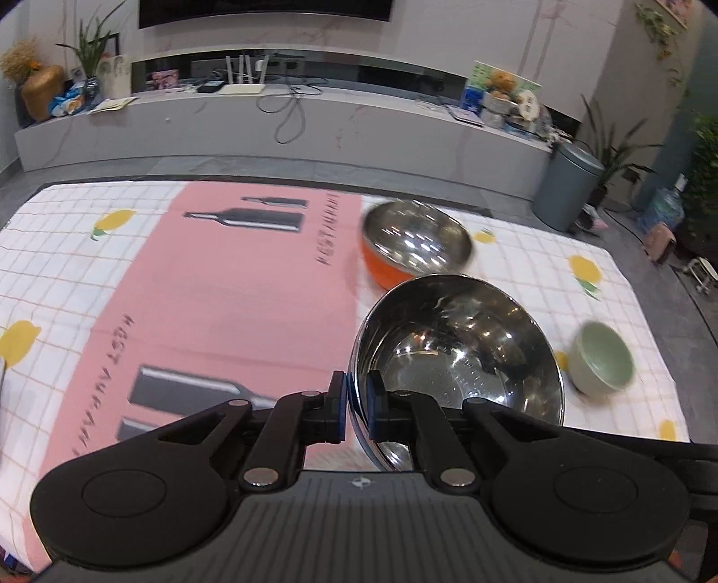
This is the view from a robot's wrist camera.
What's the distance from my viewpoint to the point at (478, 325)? 20 cm
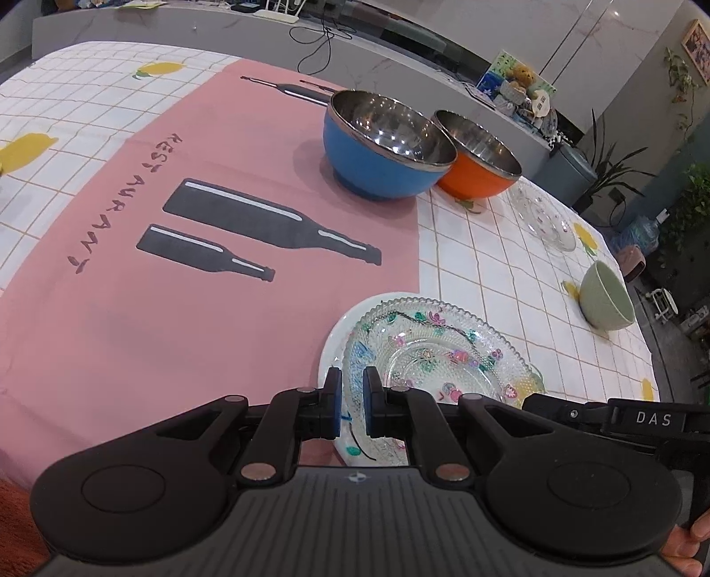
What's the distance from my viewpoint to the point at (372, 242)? 28 cm
